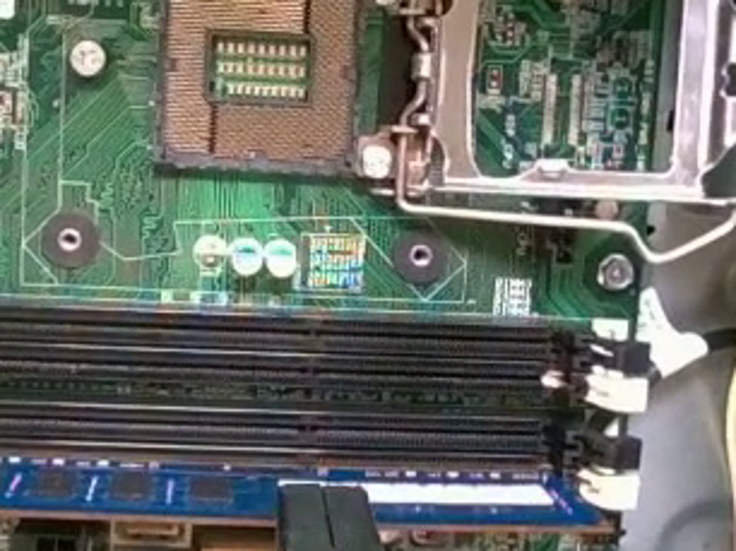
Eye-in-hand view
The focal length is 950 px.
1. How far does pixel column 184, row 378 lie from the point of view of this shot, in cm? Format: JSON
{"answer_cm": 20}
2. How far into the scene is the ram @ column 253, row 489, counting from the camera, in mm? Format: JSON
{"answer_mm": 190}
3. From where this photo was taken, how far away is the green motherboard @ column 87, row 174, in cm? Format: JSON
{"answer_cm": 19}
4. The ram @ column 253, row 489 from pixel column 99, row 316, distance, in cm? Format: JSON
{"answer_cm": 5}
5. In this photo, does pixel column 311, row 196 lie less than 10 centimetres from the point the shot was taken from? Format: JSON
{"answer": false}
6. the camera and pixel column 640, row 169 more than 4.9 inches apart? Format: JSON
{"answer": true}
